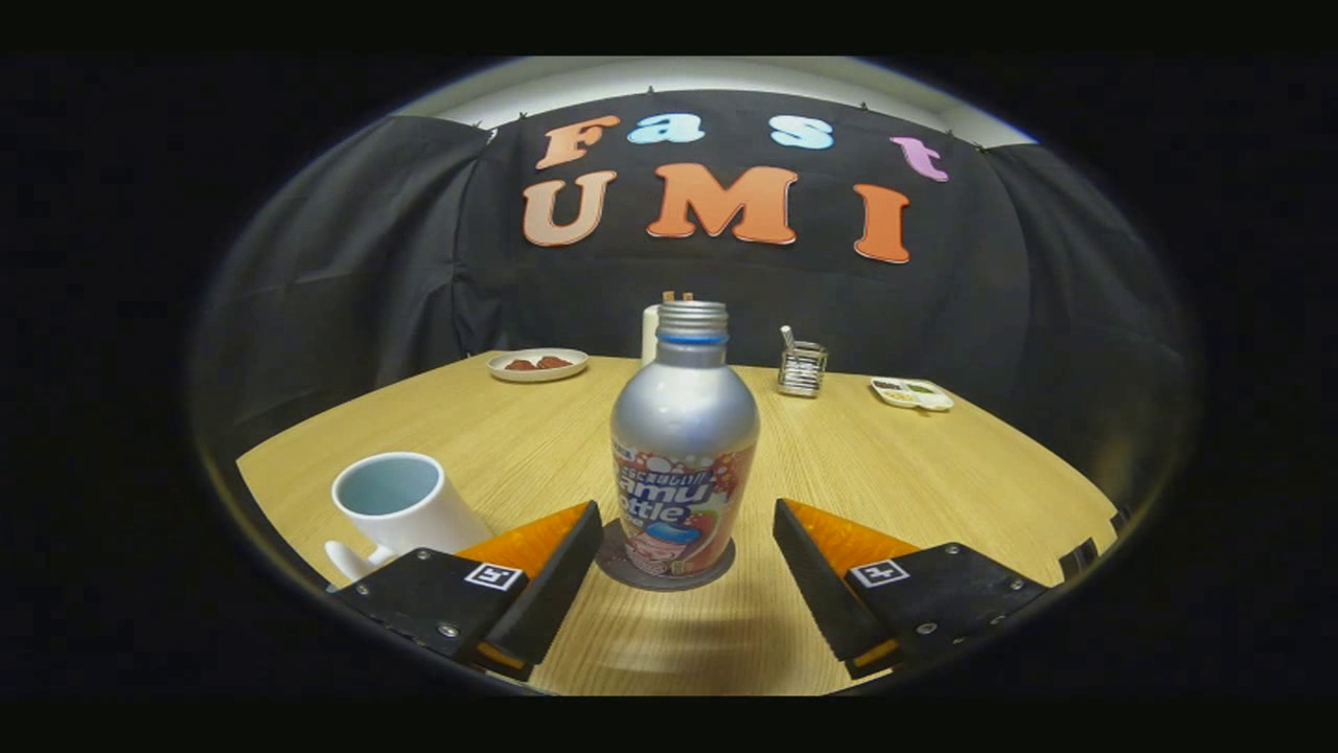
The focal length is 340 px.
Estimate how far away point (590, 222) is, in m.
0.787
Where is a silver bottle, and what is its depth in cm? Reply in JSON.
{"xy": [683, 445], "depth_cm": 13.9}
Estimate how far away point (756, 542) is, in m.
0.237
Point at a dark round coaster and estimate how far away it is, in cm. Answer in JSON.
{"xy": [623, 565], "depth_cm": 19.7}
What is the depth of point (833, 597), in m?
0.078
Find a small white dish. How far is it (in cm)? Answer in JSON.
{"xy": [912, 392], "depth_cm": 55.0}
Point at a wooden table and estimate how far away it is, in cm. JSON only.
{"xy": [920, 481], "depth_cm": 29.6}
